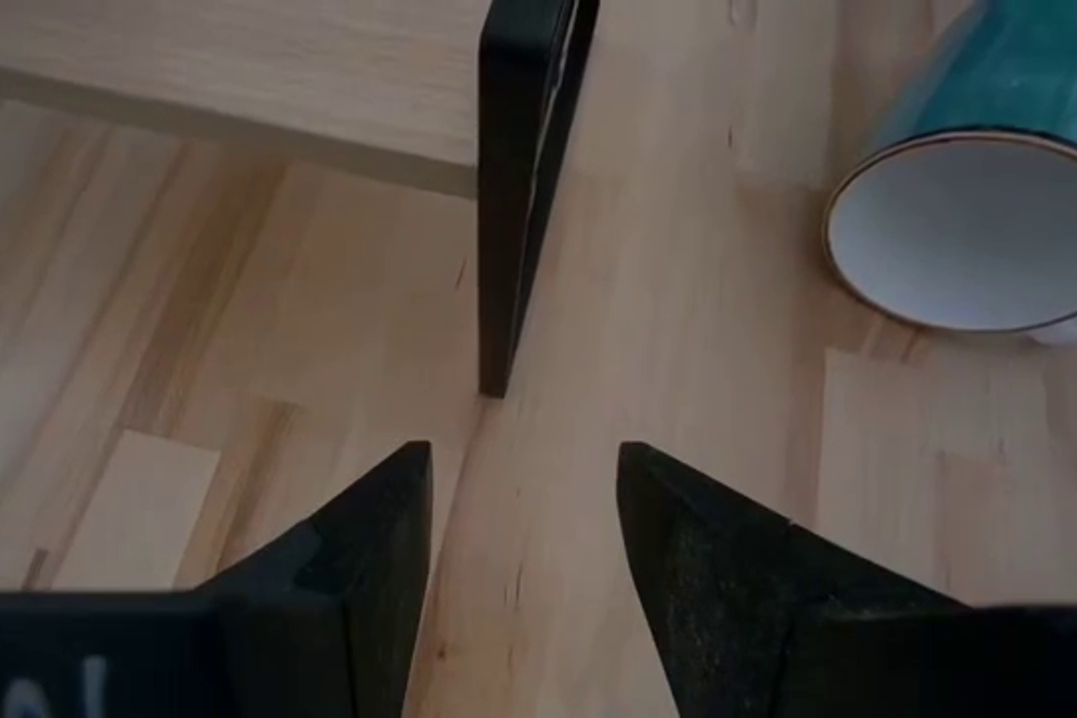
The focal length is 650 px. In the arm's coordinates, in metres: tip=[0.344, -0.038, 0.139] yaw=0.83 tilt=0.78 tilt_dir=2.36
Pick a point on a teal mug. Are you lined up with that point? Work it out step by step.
Teal mug: pixel (966, 242)
Going straight down, the gripper lands at: (492, 577)
Offset right in the image ≈ 0.179 m
Offset up in the image ≈ 0.116 m
Image right, in the arm's axes = (cos(yaw), sin(yaw)) = (cos(0.83), sin(0.83)) = (0.675, 0.738)
Image up, in the arm's axes = (-sin(yaw), cos(yaw)) = (-0.738, 0.675)
Move = offset right · image right + offset up · image up = 0.179 · (0.675, 0.738) + 0.116 · (-0.738, 0.675) = (0.035, 0.210) m
Target = tip + move = (0.344, -0.038) + (0.035, 0.210) = (0.379, 0.172) m
Distance to move = √(0.035² + 0.210²) = 0.213 m
Lined up (within 0.02 m)? 0.213 ≥ 0.02, so no
